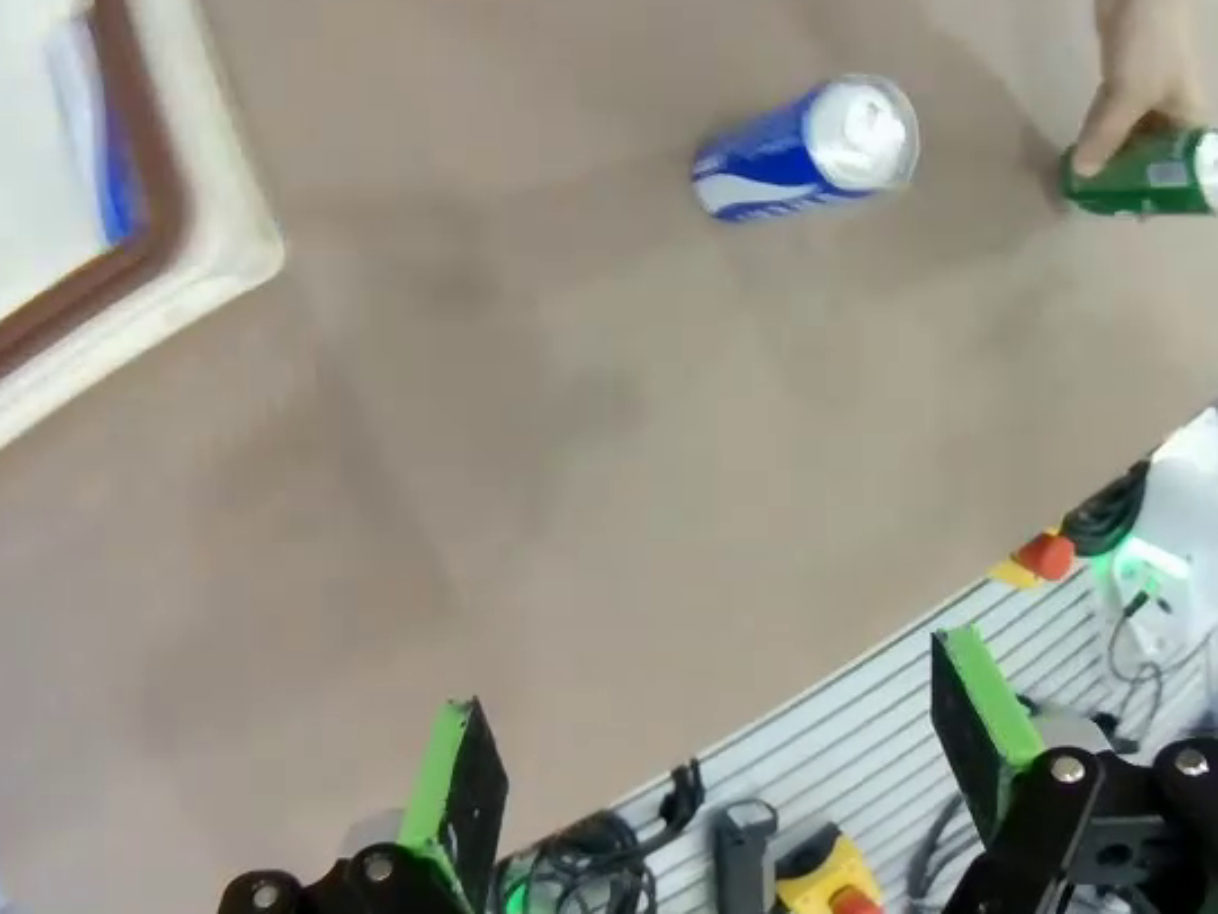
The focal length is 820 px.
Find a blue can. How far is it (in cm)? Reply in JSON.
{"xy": [809, 151], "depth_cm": 31.6}
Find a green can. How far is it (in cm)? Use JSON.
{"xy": [1156, 172], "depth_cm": 41.9}
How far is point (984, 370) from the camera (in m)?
0.517
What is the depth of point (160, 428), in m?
0.339
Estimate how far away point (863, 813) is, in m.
0.690
